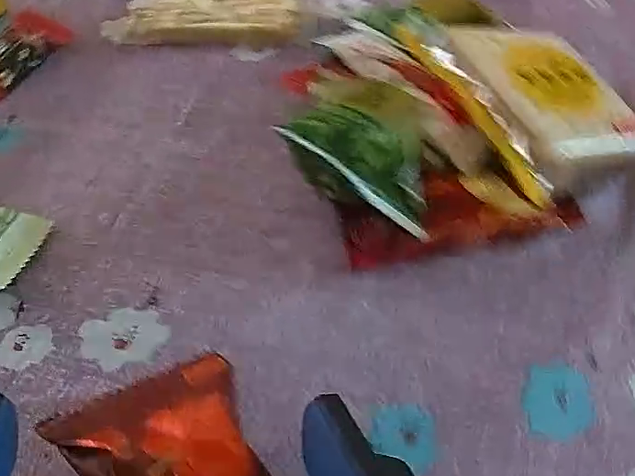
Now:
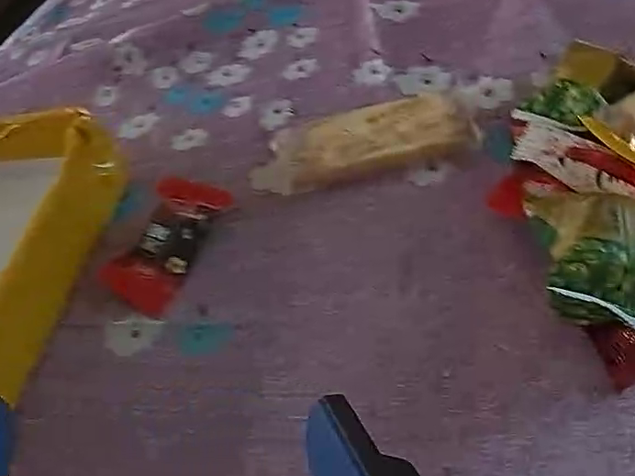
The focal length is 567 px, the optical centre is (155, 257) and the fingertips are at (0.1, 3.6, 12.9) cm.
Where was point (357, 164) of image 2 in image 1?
[186, 29]
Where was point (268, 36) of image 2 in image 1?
out of view
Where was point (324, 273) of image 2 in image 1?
[122, 109]
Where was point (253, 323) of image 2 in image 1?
[46, 136]
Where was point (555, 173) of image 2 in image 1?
[351, 65]
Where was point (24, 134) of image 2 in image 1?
out of view
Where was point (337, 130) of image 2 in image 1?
[184, 1]
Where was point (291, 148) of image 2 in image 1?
[141, 8]
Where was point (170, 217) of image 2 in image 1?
[14, 40]
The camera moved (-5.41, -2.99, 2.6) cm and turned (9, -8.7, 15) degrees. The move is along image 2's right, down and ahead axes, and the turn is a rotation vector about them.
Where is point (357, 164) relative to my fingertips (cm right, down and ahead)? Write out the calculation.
Match in image 1: (186, 29)
Lens distortion: too large to triangulate
Estimated depth ~ 22.1 cm
Right of the camera ~ 8.3 cm
Down from the camera ~ -3.8 cm
From the fingertips = (right, down, depth) - fingertips = (8.3, -3.8, 22.1) - (0.1, 3.6, 12.9) = (8.2, -7.4, 9.2) cm
If I closed now, would that point be between the fingertips? no
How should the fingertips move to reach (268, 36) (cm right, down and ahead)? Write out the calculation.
Match in image 1: out of view, so can't triangulate
Estimated depth ~ 32.1 cm
Right of the camera ~ 6.9 cm
Down from the camera ~ -13.5 cm
From the fingertips = (right, down, depth) - fingertips = (6.9, -13.5, 32.1) - (0.1, 3.6, 12.9) = (6.8, -17.1, 19.2) cm
If I closed now, would that point be between the fingertips? no
